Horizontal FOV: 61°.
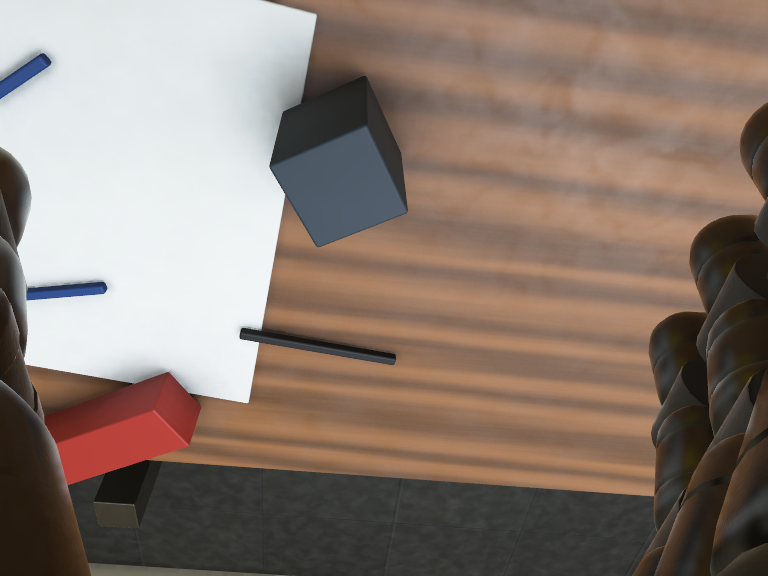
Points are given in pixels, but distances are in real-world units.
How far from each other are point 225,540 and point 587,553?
1.16 metres

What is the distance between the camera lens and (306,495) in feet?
6.36

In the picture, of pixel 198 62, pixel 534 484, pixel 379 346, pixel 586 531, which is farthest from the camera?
pixel 586 531

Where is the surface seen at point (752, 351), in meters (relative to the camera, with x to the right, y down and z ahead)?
(0.066, 0.011, 0.118)

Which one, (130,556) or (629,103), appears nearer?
(629,103)

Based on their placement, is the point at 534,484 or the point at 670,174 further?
the point at 534,484

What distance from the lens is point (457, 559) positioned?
6.989 ft

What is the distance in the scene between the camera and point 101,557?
213.9cm

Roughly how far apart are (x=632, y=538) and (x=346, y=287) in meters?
1.91

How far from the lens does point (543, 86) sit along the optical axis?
417mm

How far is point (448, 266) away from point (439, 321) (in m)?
0.05

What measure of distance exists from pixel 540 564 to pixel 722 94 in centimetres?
203.0

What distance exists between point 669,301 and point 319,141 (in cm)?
31.9

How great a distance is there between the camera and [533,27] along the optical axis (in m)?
0.40

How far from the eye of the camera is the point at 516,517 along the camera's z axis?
6.543 ft

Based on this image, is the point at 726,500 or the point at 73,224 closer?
the point at 726,500

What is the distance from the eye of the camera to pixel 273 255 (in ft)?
1.61

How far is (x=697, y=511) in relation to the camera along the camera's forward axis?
0.300 ft

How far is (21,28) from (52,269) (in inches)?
7.08

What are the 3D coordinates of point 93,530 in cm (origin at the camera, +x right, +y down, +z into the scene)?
(-91.0, 76.0, 205.1)

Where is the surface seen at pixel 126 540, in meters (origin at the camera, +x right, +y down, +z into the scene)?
(-0.819, 0.803, 2.082)

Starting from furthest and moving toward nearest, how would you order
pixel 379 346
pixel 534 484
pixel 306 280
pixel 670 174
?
pixel 534 484
pixel 379 346
pixel 306 280
pixel 670 174

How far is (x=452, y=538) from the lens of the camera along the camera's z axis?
2061 millimetres
